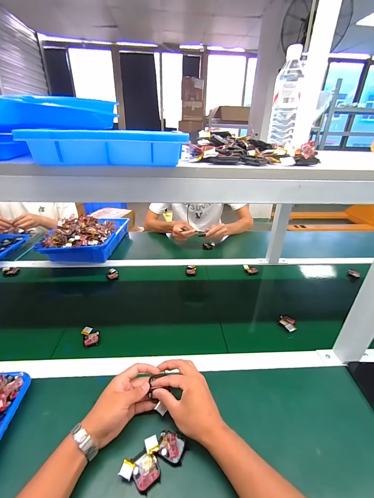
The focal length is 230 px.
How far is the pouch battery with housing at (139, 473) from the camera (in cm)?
34.8
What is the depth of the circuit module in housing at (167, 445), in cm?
37.5
